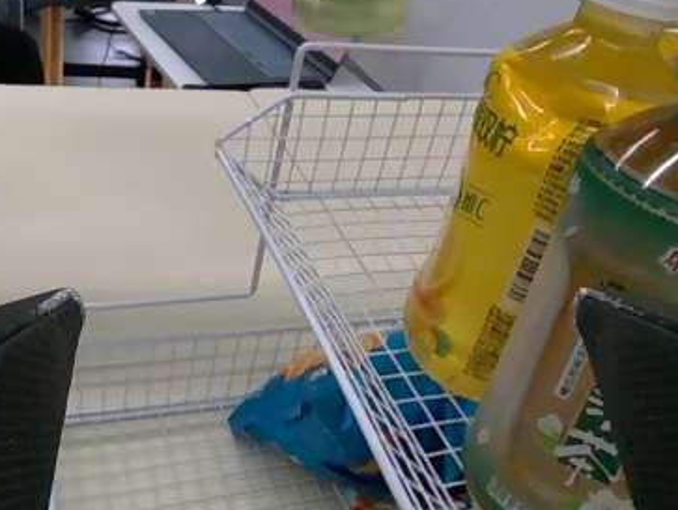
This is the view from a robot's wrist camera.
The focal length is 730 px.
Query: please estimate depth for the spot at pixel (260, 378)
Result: Roughly 44.4 cm.
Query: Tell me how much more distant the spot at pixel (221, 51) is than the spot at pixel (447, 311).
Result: Roughly 93.6 cm.
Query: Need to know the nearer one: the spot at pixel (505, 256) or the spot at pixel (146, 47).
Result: The spot at pixel (505, 256).
